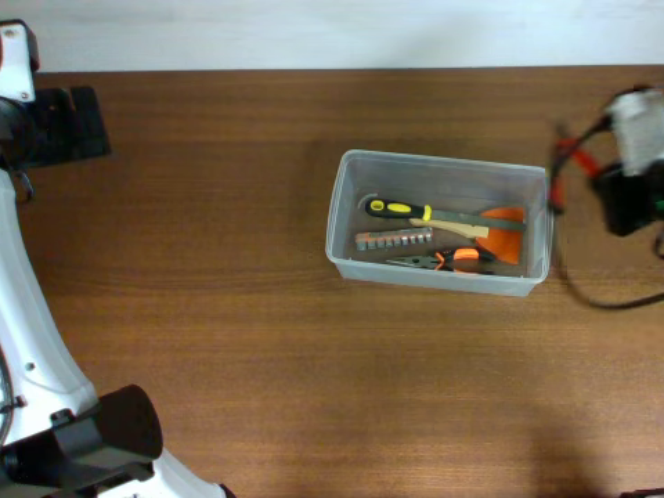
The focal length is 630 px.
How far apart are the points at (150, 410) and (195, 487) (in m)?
0.155
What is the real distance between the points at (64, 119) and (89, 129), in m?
0.027
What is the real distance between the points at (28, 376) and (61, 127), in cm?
26.9
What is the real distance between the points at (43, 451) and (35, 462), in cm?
0.9
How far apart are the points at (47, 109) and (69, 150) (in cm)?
3.9
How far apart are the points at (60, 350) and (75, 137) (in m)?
0.234
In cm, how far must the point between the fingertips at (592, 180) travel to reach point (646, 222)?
10.4
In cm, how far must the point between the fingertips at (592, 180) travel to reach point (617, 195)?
10.8
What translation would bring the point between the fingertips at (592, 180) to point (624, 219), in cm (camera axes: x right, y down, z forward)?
0.4, 4.8, -9.6
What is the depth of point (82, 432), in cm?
40.9
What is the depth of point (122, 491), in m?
0.513
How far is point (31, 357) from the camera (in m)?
0.409
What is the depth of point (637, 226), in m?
0.626
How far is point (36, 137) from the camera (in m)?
0.552
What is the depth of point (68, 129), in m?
0.580
